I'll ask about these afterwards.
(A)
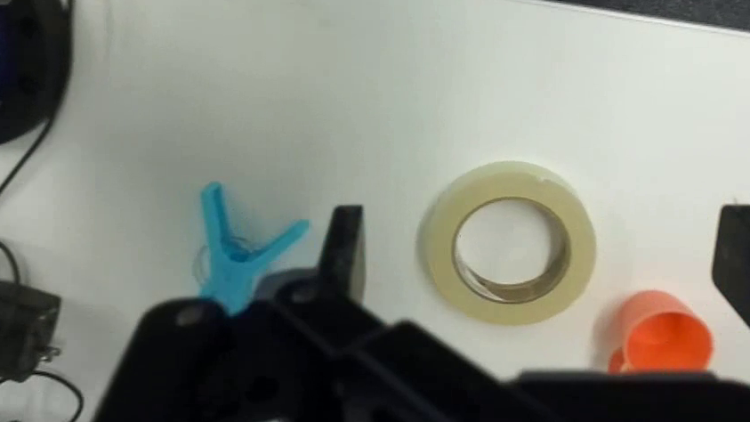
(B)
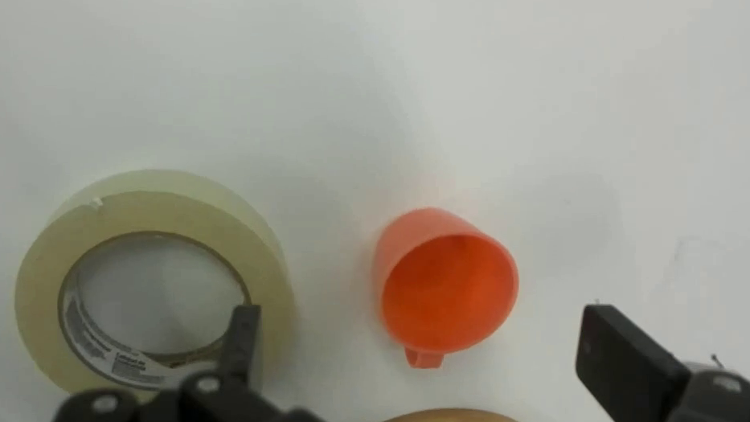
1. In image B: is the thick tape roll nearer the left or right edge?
Left.
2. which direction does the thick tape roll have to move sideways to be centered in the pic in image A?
Left.
